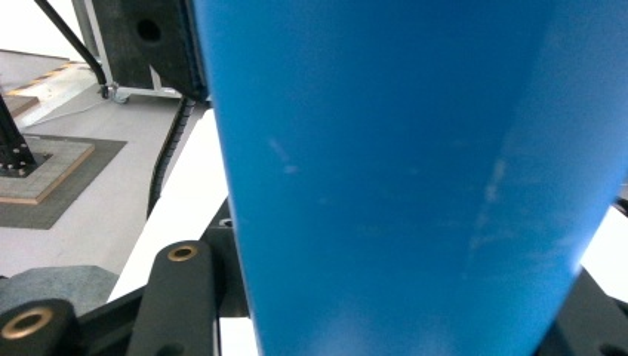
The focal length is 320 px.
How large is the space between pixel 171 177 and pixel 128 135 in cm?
161.7

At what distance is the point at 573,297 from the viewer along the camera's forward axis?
68 millimetres

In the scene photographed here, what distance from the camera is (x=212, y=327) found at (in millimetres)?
60

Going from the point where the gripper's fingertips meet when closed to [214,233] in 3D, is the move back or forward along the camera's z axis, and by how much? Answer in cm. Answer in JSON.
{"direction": "back", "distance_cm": 2.1}

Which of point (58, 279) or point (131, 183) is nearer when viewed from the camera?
point (58, 279)

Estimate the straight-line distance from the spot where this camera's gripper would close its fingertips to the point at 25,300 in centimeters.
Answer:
38.4

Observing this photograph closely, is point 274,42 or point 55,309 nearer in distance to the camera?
point 274,42

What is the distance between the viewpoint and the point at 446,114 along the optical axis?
0.040 metres

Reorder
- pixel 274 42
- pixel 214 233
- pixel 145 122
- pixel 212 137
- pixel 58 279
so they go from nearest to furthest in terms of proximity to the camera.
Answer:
pixel 274 42 < pixel 214 233 < pixel 58 279 < pixel 212 137 < pixel 145 122

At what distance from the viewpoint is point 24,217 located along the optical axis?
1.210m

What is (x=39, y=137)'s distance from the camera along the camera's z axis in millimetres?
1607

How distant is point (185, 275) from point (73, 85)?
264.1 cm

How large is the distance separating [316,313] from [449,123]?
4.3 cm

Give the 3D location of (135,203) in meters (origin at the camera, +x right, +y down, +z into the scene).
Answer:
(-0.733, 0.109, 1.321)

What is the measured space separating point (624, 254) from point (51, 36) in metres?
3.190

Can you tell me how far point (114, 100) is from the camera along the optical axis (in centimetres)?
198.1

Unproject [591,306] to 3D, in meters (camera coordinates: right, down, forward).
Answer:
(0.057, 0.026, 0.066)

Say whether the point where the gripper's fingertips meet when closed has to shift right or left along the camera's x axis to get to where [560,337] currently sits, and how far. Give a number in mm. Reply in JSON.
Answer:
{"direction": "right", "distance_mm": 38}

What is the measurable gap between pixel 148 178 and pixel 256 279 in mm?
1570

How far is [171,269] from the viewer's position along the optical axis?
7.5 cm

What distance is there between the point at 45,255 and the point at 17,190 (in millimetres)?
405

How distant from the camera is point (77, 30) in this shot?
1962 millimetres

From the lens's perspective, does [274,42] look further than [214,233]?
No

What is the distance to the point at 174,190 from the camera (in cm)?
35.5

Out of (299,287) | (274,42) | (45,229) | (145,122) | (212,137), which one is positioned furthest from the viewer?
(145,122)

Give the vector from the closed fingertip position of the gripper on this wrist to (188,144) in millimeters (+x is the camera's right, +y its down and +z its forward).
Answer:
(-178, -51, 324)

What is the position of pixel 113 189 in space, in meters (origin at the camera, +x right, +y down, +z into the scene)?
(-0.863, 0.051, 1.379)
